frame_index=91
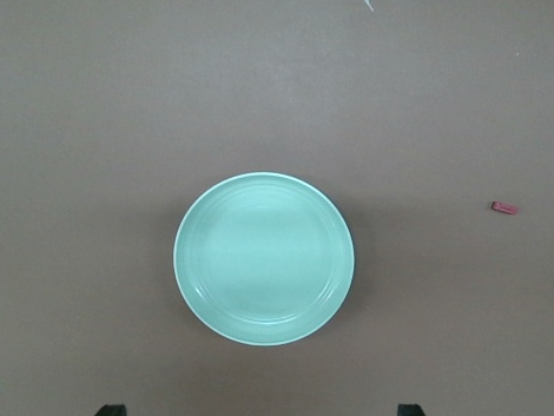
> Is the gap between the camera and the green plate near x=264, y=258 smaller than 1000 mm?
yes
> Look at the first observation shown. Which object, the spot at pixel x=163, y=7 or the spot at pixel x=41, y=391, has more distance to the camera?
The farther one is the spot at pixel x=41, y=391.
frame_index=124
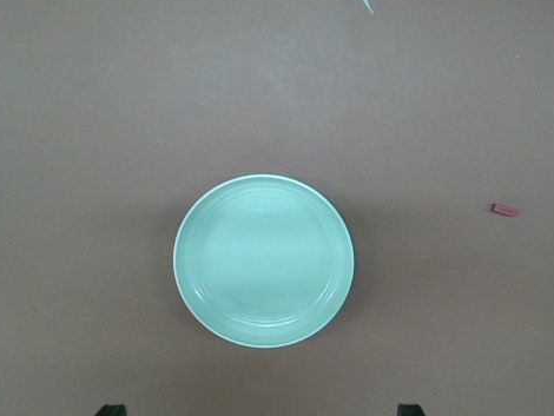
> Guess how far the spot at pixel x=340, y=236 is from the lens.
Depth: 496 mm.
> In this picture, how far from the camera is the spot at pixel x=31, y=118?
About 501 mm.
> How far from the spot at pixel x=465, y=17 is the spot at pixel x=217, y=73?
The distance is about 262 mm.
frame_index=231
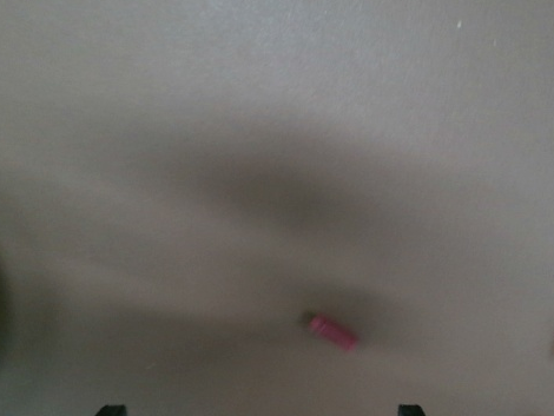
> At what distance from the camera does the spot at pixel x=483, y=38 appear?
It's 210 mm away.
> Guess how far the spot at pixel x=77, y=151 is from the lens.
Roughly 225 mm.
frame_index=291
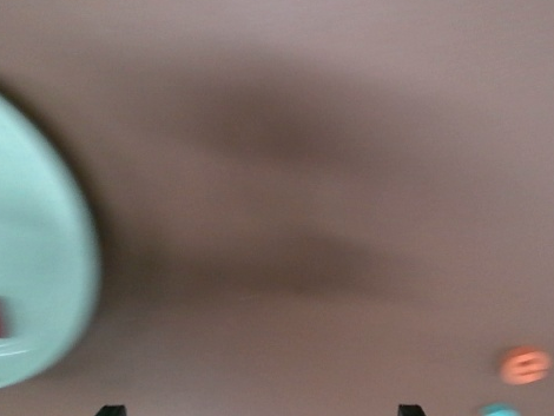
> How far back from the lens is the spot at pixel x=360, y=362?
Around 289 mm.
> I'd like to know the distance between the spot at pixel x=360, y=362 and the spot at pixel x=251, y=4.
My estimate is 217 mm.
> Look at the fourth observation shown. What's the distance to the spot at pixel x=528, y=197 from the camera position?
It's 249 mm away.
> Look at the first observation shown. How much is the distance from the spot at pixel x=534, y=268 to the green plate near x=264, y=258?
Looks like 315 mm.
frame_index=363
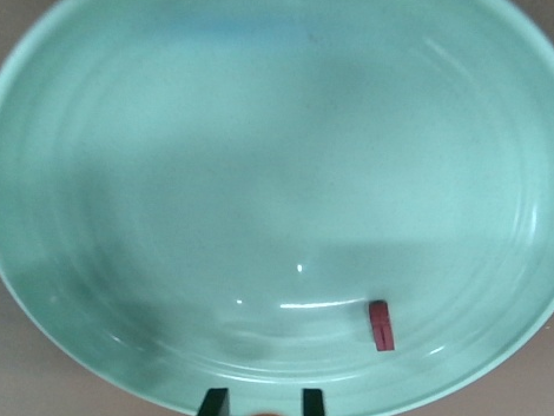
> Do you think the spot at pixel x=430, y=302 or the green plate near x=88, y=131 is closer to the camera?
It looks like the green plate near x=88, y=131 is nearer.
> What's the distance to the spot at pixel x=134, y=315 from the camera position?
About 186 mm.
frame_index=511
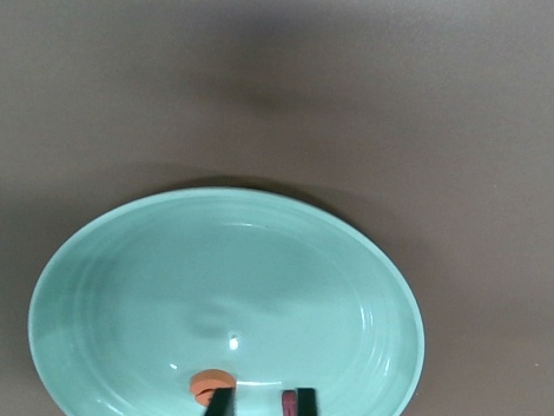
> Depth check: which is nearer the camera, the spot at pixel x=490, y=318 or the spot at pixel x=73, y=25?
It looks like the spot at pixel x=73, y=25 is nearer.
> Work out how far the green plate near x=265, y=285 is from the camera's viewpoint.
Estimated at 228 mm.
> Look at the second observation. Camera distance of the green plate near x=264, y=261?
About 514 mm.
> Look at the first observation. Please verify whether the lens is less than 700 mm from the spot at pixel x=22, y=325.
yes
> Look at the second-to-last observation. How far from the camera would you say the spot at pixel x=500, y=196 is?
Approximately 152 mm.
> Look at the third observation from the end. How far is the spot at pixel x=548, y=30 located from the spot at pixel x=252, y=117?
They're about 148 mm apart.
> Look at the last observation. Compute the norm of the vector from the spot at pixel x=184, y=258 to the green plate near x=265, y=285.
42 mm or so.
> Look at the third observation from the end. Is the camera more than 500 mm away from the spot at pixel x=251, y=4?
no
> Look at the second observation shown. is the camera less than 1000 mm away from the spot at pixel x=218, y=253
yes
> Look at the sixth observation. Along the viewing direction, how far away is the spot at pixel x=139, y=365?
Close to 251 mm.
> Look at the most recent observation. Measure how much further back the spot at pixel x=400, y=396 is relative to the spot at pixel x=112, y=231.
Roughly 35 mm farther from the camera.
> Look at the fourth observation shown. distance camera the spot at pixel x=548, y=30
Estimated at 219 mm.
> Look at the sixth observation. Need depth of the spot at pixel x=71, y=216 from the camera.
Approximately 219 mm.
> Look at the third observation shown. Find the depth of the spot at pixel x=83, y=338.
The depth is 249 mm.
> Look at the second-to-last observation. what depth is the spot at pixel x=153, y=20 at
The spot at pixel x=153, y=20 sits about 122 mm away.
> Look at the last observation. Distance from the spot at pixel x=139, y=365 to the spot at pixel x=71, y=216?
~92 mm
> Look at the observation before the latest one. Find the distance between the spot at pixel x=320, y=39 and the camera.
I'd estimate 129 mm.
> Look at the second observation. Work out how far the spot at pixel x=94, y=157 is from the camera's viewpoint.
Around 506 mm.
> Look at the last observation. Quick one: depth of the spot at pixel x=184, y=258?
Around 220 mm.
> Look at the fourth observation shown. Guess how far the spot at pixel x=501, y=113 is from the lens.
Its depth is about 233 mm.
